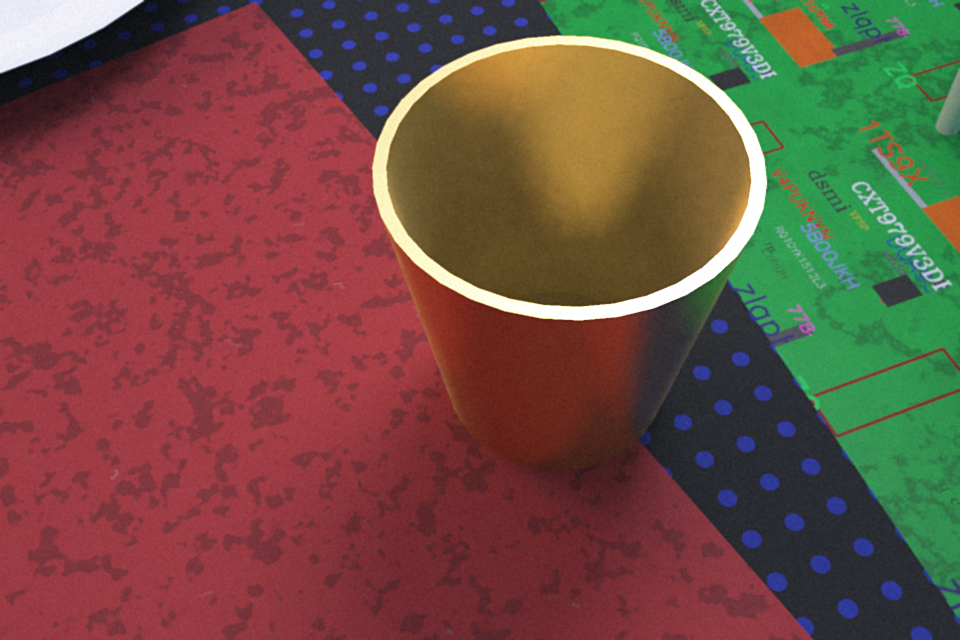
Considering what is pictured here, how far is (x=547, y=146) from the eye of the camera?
11.53 inches

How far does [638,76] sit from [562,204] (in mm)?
47

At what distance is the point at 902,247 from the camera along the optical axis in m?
1.28

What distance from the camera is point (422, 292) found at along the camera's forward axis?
0.798ft

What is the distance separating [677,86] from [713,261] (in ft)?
0.19

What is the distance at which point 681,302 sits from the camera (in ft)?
0.75

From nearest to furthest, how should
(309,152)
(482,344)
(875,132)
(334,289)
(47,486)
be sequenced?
(482,344) < (47,486) < (334,289) < (309,152) < (875,132)

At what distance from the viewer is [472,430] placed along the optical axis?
0.985ft

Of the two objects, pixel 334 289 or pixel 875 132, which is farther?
pixel 875 132

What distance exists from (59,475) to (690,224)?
182 mm

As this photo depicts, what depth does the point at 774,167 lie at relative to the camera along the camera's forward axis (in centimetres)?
135.6

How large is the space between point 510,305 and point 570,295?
107mm

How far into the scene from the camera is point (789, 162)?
1.36m

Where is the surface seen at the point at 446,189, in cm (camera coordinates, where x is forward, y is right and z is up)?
(28.5, -0.9, 3.4)

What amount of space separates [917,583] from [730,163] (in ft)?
0.38

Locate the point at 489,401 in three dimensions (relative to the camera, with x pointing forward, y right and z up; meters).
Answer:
(0.270, 0.002, -0.020)

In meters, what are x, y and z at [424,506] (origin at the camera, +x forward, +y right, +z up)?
(0.293, -0.015, -0.049)

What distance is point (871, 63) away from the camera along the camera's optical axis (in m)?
1.47

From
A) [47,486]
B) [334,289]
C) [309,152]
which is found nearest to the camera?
[47,486]

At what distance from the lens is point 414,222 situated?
27.1 cm

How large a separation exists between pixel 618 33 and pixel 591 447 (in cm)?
130.9

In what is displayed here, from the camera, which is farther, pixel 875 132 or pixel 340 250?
pixel 875 132

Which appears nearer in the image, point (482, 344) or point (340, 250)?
point (482, 344)
